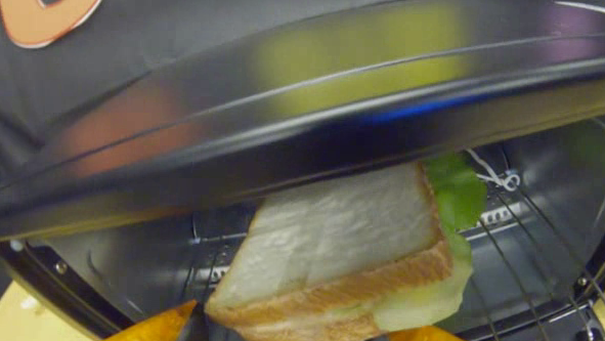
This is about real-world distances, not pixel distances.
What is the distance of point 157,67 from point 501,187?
49.7cm

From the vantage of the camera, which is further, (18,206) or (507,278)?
(507,278)

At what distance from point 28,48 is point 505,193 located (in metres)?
0.764

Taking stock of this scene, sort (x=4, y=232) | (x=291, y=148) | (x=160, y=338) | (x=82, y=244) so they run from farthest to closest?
(x=82, y=244) > (x=160, y=338) > (x=4, y=232) > (x=291, y=148)

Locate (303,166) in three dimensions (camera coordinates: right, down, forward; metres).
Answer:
(0.000, -0.001, 0.057)

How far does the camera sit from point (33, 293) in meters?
0.101

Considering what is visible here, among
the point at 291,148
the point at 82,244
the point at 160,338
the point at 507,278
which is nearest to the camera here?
the point at 291,148

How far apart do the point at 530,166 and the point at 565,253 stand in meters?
0.064

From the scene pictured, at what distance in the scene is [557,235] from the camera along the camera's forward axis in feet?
0.474

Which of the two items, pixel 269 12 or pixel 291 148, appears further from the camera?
pixel 269 12

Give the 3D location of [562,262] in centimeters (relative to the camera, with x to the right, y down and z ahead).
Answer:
(14.4, 5.5, 13.6)

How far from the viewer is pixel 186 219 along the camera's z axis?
0.234 m

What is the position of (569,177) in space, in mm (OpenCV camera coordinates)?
(134, 2, 128)

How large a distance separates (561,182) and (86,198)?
0.198 meters

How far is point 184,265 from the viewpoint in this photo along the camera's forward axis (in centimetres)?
21.2

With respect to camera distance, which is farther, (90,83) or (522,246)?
(90,83)

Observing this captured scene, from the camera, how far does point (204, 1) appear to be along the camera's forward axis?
436 mm

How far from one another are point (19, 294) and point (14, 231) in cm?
40.4

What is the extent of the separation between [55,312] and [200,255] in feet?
0.404

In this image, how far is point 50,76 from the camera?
471 millimetres

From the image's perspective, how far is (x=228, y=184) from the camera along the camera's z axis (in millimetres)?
60

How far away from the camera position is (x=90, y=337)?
4.90 inches

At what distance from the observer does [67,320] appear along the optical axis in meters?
0.114
